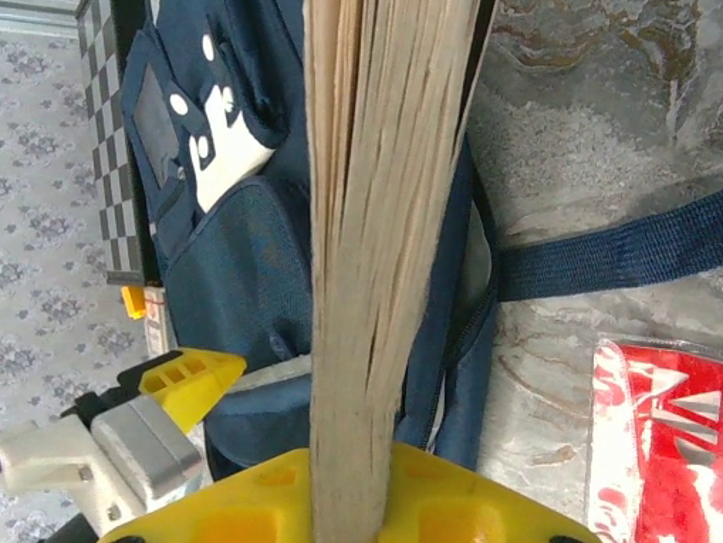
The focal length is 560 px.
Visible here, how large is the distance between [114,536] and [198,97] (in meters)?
0.329

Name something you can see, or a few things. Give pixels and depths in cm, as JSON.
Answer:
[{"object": "loose strap", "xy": [651, 245], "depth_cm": 20.4}]

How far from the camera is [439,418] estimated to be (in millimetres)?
265

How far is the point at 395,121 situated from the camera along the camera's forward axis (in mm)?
64

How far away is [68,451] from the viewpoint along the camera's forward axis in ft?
0.630

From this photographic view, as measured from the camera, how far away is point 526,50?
0.237m

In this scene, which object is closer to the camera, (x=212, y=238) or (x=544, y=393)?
(x=544, y=393)

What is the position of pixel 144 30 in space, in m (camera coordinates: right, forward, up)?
(-0.173, 0.430, 0.192)

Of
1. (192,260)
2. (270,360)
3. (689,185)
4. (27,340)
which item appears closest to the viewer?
(689,185)

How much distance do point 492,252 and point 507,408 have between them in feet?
0.257

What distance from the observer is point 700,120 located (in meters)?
0.189

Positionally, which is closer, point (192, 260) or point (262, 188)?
point (262, 188)

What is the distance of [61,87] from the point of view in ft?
2.531

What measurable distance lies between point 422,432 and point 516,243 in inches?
3.75

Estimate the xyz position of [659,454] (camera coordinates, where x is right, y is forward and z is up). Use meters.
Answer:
(0.109, 0.207, -0.067)

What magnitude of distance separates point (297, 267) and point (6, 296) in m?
0.620

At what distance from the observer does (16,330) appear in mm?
709

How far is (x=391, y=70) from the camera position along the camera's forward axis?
6.2cm
